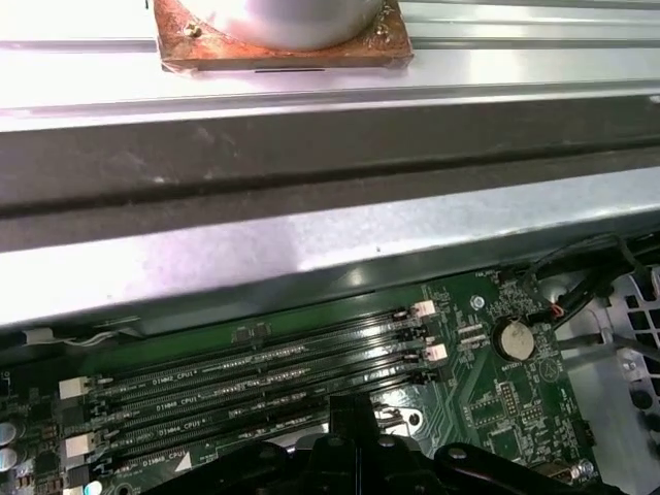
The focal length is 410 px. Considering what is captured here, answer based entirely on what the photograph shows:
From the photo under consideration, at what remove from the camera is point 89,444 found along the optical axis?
0.471ft

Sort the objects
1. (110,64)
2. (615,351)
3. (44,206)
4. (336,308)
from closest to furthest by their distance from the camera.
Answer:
1. (44,206)
2. (336,308)
3. (110,64)
4. (615,351)

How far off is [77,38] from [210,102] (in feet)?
0.250

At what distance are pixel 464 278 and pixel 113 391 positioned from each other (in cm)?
17.3

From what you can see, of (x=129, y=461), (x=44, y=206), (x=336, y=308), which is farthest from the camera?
(x=336, y=308)

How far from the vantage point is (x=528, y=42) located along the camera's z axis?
302mm

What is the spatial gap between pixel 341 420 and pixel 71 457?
100mm

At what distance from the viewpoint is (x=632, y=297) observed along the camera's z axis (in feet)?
0.801

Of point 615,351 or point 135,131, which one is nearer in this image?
point 135,131

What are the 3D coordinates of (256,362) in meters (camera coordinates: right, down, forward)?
(-0.032, 0.049, 0.180)

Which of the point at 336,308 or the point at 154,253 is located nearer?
the point at 154,253

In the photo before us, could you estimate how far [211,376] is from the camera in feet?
0.573

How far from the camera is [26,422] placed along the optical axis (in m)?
0.155

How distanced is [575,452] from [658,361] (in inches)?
3.04

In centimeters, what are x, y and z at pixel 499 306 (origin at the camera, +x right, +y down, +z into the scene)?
(9.3, 3.0, 22.1)

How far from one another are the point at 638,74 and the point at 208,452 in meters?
0.402

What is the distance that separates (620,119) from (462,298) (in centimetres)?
16.5

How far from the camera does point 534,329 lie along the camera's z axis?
22.4cm

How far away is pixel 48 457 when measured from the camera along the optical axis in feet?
0.505

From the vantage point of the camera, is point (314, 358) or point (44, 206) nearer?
point (44, 206)

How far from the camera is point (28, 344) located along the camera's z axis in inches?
4.90

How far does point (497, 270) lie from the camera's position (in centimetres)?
22.4

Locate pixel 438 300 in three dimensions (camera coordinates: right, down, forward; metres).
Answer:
(0.058, 0.025, 0.213)
